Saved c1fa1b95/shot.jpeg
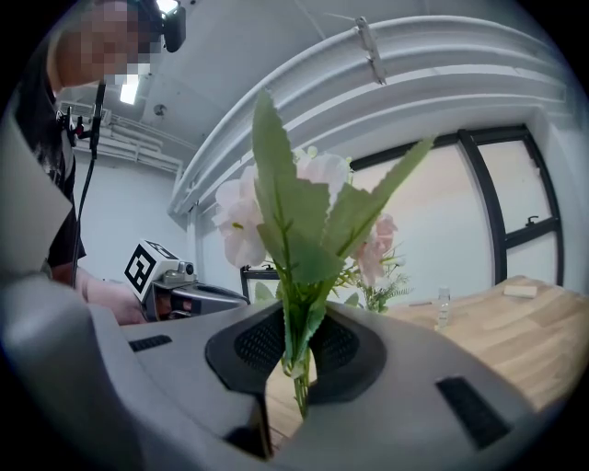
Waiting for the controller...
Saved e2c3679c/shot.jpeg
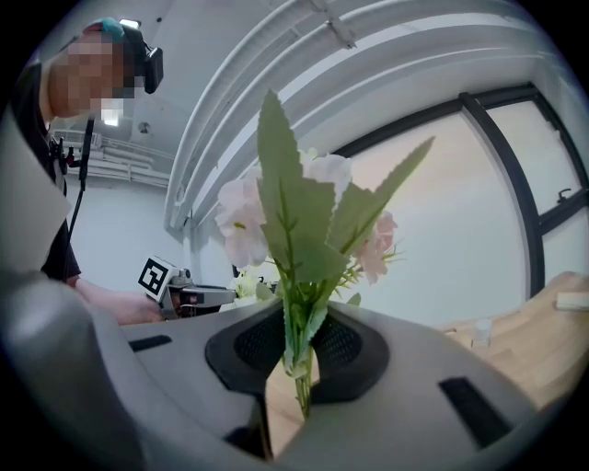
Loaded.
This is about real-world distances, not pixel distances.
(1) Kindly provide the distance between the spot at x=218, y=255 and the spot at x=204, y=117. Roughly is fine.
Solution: 147 cm
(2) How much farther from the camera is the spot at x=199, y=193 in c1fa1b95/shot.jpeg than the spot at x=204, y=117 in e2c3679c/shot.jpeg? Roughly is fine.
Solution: 92 cm
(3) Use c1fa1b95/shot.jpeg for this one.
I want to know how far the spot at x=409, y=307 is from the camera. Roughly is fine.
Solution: 54 cm
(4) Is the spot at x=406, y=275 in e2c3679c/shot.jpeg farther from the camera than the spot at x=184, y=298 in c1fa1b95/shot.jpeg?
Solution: yes
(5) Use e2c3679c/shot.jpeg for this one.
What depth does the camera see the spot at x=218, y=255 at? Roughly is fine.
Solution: 160 cm
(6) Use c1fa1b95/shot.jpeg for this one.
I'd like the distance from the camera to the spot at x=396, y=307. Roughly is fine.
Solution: 58 cm
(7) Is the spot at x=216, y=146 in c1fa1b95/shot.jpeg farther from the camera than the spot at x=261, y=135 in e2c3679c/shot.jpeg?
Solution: yes
